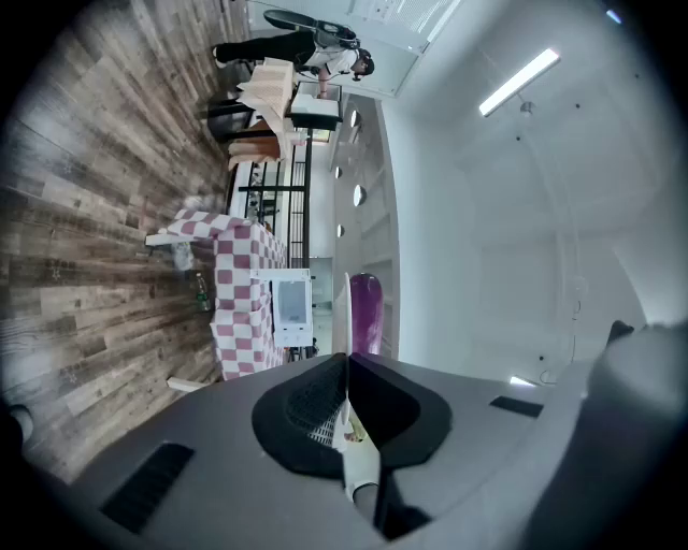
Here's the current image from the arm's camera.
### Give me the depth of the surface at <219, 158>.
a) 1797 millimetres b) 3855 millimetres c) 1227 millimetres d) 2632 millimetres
c)

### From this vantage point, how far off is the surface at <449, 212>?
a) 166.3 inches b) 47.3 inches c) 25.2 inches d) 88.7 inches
d)

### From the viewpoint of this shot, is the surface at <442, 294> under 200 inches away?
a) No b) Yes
b)

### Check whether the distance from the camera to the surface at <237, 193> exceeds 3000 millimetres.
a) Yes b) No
b)

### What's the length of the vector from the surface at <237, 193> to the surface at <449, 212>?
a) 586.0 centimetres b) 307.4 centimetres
b)

